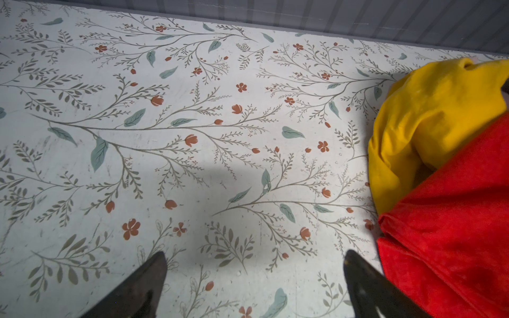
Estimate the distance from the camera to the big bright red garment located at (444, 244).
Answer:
The big bright red garment located at (444, 244) has a depth from the camera of 0.154 m.
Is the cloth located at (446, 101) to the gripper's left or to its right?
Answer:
From the hand's current position, the cloth located at (446, 101) is to the right.
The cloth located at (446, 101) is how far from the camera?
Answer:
Along the camera's viewing axis, the cloth located at (446, 101) is 0.179 m out.
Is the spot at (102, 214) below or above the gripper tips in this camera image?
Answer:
The spot at (102, 214) appears above the gripper tips in the camera image.
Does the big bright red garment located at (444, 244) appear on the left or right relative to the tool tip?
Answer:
Measured against the claw, the big bright red garment located at (444, 244) lies right.
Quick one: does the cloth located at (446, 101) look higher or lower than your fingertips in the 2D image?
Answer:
The cloth located at (446, 101) is higher in the 2D image.
